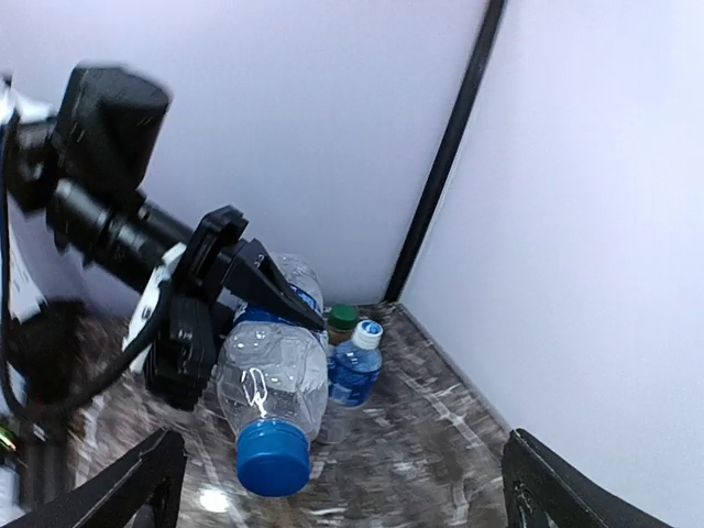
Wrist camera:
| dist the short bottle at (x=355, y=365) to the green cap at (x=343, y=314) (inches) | 3.7 |
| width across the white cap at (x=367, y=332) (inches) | 1.3 |
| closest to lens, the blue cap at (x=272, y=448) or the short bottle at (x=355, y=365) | blue cap |
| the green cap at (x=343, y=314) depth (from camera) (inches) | 20.6 |
